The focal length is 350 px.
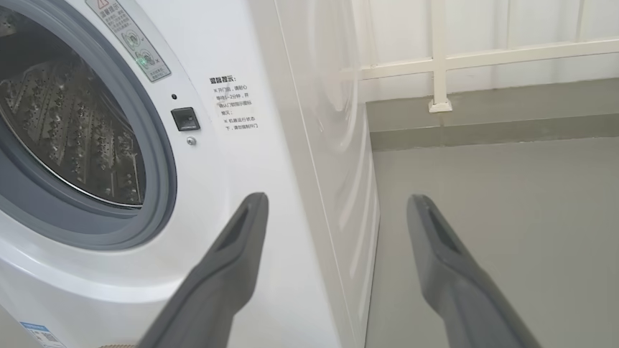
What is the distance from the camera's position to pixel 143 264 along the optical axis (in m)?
0.463

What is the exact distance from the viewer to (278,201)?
32.2cm

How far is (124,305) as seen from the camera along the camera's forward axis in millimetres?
489

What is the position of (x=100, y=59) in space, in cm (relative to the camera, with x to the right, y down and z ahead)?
(-17.9, -9.7, 29.8)

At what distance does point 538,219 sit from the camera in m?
0.717

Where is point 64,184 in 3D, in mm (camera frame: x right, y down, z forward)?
(-352, 16, 516)

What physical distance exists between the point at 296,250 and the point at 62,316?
44.5 centimetres

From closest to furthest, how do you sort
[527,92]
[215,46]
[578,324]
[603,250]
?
[215,46], [578,324], [603,250], [527,92]

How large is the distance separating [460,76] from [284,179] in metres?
0.934

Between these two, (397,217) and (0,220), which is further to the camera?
(397,217)

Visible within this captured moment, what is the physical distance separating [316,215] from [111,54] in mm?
233

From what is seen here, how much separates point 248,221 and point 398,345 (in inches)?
22.42

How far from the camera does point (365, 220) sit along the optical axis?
607mm

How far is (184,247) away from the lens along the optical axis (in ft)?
1.392

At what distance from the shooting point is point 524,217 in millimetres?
728

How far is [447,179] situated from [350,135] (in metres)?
0.463

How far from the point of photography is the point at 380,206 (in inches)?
33.55

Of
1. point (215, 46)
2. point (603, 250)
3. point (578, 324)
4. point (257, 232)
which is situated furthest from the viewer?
point (603, 250)

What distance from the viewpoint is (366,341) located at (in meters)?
0.587

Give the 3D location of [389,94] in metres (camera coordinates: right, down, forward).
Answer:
(0.249, -0.247, 1.084)

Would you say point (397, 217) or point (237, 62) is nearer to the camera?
point (237, 62)

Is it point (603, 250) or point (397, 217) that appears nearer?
point (603, 250)

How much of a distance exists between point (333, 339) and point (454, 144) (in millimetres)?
720
